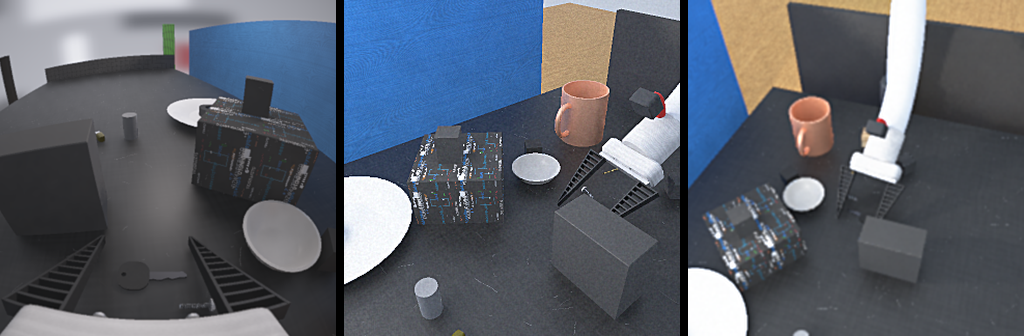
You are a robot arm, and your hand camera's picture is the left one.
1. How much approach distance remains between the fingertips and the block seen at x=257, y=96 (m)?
0.042 meters
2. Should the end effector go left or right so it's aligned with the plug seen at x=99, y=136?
Left
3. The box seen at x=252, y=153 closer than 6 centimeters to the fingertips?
No
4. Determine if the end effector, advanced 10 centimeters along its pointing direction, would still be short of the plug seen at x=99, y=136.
Yes
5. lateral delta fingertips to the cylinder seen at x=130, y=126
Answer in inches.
1.1 inches left
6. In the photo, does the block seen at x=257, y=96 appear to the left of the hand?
No
